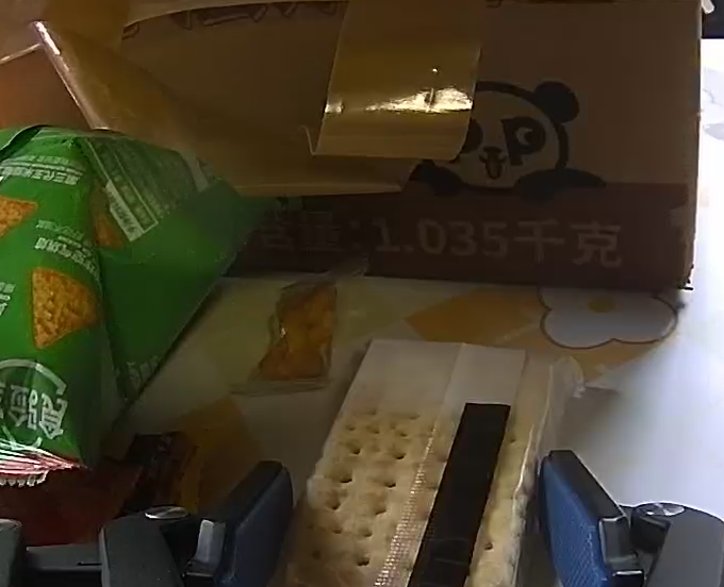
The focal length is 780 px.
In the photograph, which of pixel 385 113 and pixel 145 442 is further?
pixel 145 442

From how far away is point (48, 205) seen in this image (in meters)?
0.174

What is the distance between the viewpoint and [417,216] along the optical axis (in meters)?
0.229

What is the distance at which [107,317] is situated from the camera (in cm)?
17.3

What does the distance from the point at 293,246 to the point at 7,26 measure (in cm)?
12.1

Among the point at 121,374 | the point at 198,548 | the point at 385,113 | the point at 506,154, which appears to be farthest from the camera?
the point at 506,154

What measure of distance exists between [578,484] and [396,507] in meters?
0.033

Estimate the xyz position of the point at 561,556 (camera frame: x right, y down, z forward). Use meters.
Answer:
(0.029, 0.039, 0.112)

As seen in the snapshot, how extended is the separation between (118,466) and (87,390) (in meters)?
0.035

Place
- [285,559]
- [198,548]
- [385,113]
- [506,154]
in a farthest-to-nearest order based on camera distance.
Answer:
[506,154], [385,113], [285,559], [198,548]

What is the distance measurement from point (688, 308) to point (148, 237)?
0.146 meters

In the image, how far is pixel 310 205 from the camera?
0.239 m

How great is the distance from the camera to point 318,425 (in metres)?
0.202

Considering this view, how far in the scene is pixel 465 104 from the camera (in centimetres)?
15.4

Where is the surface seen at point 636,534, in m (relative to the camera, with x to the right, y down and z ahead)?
(0.035, 0.031, 0.096)

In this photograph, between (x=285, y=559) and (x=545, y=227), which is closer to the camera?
(x=285, y=559)

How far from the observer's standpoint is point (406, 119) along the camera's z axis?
155mm

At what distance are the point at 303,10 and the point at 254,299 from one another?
0.310 feet

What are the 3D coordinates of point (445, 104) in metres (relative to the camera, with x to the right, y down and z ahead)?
(0.016, -0.037, 0.154)

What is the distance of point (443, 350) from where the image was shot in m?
0.164

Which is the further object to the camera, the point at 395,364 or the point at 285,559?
the point at 395,364

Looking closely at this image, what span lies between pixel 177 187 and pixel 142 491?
7.4cm

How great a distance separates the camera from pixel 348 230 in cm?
24.1
